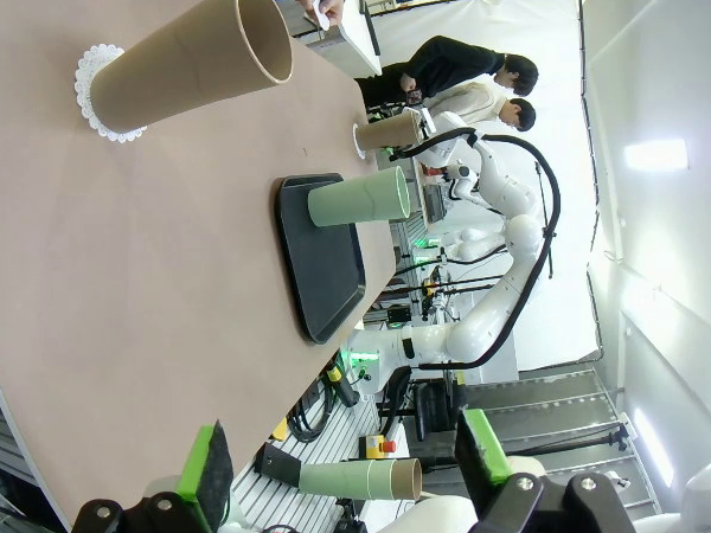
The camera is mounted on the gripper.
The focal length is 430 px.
Estimate the distance between the camera and the spot at (604, 254). 4.00 metres.
camera to the spot at (659, 232) distance pls 2.95 metres.
Is the spot at (202, 85) at a shallower depth than the spot at (591, 327)? Reply YES or NO. YES.
